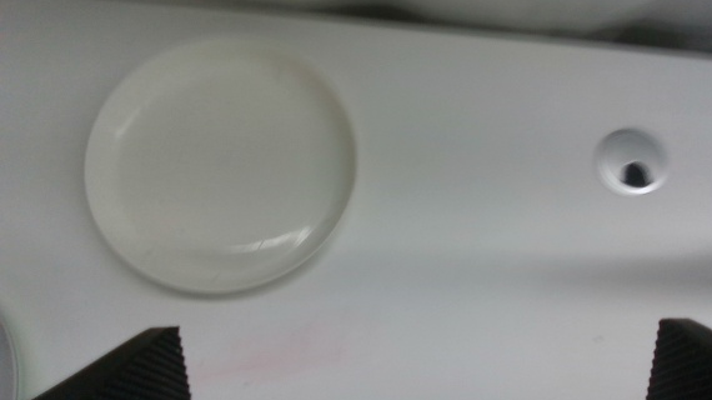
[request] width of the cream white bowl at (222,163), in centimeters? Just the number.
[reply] 19.3
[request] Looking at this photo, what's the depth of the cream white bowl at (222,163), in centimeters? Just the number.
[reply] 41.7
